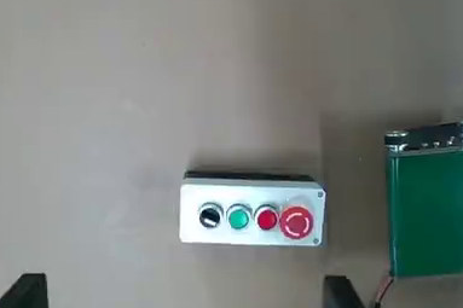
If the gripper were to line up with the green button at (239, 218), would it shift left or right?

Confirmed: right.

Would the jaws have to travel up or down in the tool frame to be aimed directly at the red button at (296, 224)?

In gripper coordinates, pointing straight at the red button at (296, 224) requires the gripper to move down.

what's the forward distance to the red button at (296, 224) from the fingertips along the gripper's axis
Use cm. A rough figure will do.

About 37 cm along the axis.

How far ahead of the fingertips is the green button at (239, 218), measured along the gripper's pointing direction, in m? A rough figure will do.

0.38 m.

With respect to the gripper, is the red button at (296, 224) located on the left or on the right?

Right, judging by the image.

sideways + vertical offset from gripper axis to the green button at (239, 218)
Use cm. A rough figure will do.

It's 3 cm to the right and 10 cm down in the gripper's frame.

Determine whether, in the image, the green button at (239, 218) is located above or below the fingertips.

The green button at (239, 218) appears above the fingertips in the image.

